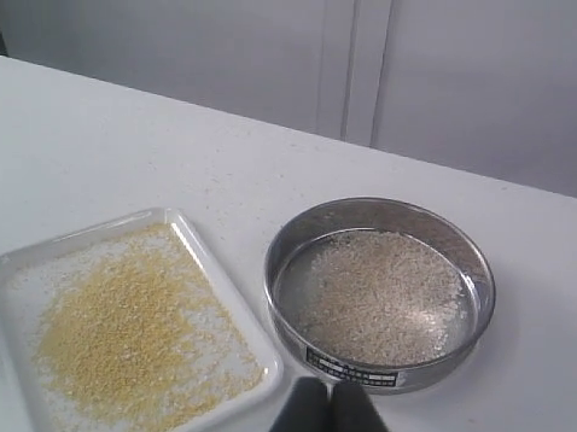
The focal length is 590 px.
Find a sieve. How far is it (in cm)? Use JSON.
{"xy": [308, 234], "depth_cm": 59.9}
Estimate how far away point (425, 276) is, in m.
0.584
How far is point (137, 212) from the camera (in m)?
0.617
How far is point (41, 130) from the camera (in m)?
0.729
